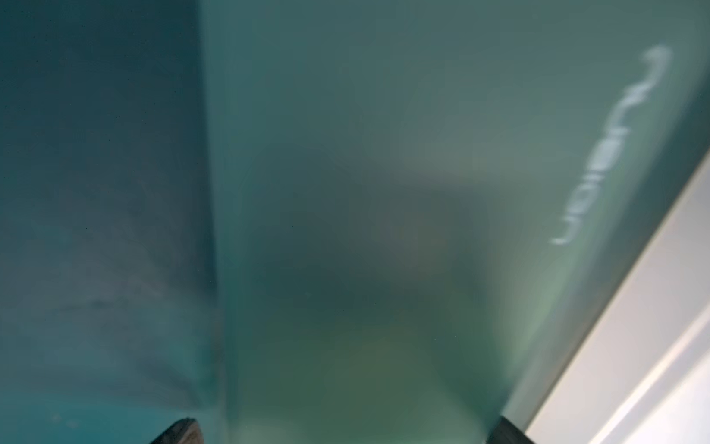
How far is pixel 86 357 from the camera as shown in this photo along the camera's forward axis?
0.08 metres

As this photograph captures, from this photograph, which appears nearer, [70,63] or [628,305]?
[70,63]

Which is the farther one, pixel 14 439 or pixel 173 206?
pixel 14 439

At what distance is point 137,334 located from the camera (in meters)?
0.08

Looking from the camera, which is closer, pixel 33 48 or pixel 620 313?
pixel 33 48

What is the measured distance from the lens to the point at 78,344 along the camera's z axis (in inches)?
2.99

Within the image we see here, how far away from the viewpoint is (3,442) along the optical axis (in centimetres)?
8.9

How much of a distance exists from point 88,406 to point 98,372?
0.055ft

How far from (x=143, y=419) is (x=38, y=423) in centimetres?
3.4

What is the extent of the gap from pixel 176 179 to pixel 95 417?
0.290ft

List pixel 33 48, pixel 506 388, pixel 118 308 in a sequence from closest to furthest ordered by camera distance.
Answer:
1. pixel 33 48
2. pixel 118 308
3. pixel 506 388

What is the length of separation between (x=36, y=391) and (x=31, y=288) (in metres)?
0.04

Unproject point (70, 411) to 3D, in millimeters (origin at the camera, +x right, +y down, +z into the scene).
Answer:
(-93, 58, 86)

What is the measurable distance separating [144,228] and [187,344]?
0.04 m

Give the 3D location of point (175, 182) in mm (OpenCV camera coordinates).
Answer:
(-40, -8, 63)

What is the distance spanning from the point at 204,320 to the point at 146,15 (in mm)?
65

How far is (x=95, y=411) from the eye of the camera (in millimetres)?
87

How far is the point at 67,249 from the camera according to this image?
2.57 inches

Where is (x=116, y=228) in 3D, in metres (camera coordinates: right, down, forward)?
(-0.055, 0.002, 0.065)

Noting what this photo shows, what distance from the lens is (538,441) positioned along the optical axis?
108 mm

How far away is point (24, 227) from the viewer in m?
0.06

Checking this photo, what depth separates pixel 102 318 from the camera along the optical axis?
74mm

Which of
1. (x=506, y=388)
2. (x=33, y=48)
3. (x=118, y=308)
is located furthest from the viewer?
(x=506, y=388)
